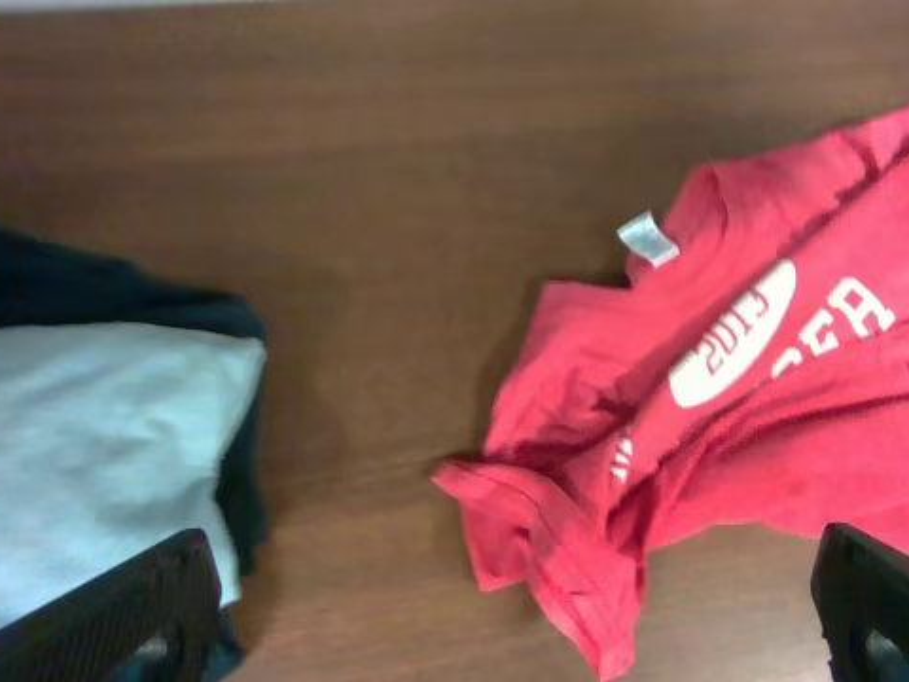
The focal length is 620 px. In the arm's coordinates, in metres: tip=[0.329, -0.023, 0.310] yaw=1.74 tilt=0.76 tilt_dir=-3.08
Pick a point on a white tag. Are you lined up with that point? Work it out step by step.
White tag: pixel (642, 237)
Where the gripper would land, going straight down: (469, 535)
Error right in the image ≈ 0.122 m
Error up in the image ≈ 0.211 m
Image right, in the arm's axes = (cos(yaw), sin(yaw)) = (cos(1.74), sin(1.74)) = (-0.168, 0.986)
Image up, in the arm's axes = (-sin(yaw), cos(yaw)) = (-0.986, -0.168)
Move = error right × image right + error up × image up = 0.122 × (-0.168, 0.986) + 0.211 × (-0.986, -0.168) = (-0.229, 0.085) m
Goal = tip + move = (0.329, -0.023) + (-0.229, 0.085) = (0.100, 0.062) m
Distance to move = √((-0.229)² + 0.085²) = 0.244 m
Lined up (within 0.02 m)? 0.244 ≥ 0.02, so no
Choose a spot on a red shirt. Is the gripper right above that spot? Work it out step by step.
Red shirt: pixel (853, 370)
Where the gripper would land, going straight down: (469, 535)
Error right in the image ≈ 0.286 m
Error up in the image ≈ 0.120 m
Image right, in the arm's axes = (cos(yaw), sin(yaw)) = (cos(1.74), sin(1.74)) = (-0.168, 0.986)
Image up, in the arm's axes = (-sin(yaw), cos(yaw)) = (-0.986, -0.168)
Move = error right × image right + error up × image up = 0.286 × (-0.168, 0.986) + 0.120 × (-0.986, -0.168) = (-0.166, 0.262) m
Goal = tip + move = (0.329, -0.023) + (-0.166, 0.262) = (0.163, 0.239) m
Distance to move = √((-0.166)² + 0.262²) = 0.310 m
Lined up (within 0.02 m)? 0.310 ≥ 0.02, so no
